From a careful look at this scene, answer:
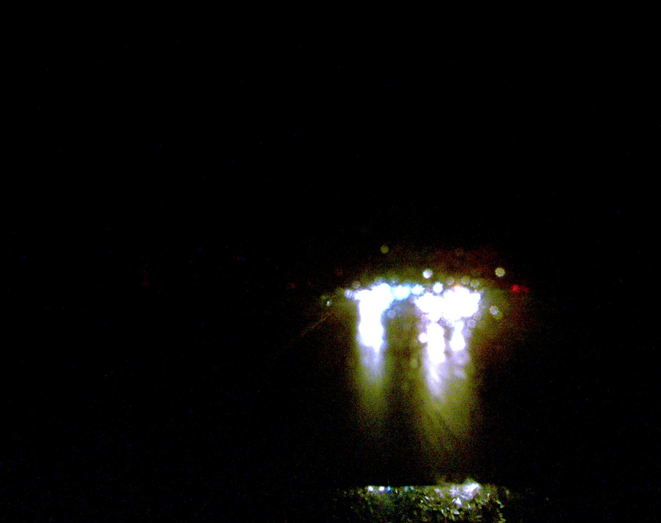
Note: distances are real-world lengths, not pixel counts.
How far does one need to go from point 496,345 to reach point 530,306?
1475 centimetres

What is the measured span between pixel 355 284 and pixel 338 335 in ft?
215

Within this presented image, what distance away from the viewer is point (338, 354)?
9.44 metres

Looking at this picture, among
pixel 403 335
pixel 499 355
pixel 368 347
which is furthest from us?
pixel 403 335

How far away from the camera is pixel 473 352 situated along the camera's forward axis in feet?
31.5

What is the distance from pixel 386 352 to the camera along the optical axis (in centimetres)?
936

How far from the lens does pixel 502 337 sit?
12.4 meters

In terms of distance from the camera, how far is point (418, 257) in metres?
2.67

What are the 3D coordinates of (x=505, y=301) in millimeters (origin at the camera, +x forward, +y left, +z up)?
(27892, -13094, -2963)

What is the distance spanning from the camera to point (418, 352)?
939cm

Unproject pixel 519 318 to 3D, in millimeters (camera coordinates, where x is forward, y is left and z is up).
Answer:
(20895, -10609, -3179)

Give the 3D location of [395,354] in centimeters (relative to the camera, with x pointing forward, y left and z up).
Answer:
(915, -157, -224)

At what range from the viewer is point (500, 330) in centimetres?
1459

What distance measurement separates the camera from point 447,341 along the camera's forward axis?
451 inches

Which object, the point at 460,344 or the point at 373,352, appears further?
the point at 460,344

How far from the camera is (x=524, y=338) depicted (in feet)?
39.2

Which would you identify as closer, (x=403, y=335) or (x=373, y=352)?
(x=373, y=352)

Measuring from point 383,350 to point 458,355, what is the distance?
1867mm

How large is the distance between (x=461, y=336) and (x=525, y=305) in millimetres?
14347

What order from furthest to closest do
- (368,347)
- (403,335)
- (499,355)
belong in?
(403,335)
(368,347)
(499,355)

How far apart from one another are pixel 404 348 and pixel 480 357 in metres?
2.06

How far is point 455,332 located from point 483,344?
3.01 metres
